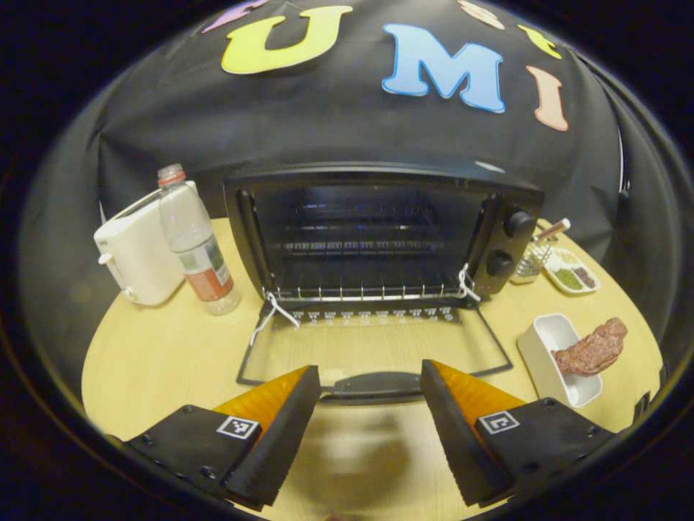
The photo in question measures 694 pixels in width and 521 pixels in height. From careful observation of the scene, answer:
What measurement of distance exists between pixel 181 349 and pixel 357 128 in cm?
58.4

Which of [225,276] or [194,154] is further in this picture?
[194,154]

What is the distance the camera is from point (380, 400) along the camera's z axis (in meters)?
0.187

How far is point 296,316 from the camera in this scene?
11.35 inches

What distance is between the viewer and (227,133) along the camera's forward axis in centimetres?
42.5

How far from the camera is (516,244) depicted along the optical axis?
22.3 cm

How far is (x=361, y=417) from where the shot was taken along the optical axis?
0.176 meters

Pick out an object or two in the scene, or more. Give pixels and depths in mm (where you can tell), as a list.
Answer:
- bottle [193, 242]: 224 mm
- glass door [374, 351]
- electric oven [377, 239]
- white toaster [135, 257]
- door handle [374, 385]

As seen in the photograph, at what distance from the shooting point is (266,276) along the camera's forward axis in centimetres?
26.3

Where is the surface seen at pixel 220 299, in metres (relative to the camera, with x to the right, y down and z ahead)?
(-0.174, 0.059, 0.279)

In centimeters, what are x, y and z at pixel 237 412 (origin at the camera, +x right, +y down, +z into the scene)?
(-5.2, 7.8, 7.5)

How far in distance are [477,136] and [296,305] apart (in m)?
0.606

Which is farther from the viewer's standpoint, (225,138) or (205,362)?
(225,138)

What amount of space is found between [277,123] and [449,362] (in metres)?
0.600

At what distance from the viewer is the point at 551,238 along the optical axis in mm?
239

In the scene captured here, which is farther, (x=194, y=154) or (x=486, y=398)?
(x=194, y=154)

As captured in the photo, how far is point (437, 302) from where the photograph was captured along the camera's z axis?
28.2 centimetres

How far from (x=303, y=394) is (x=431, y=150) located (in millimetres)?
590
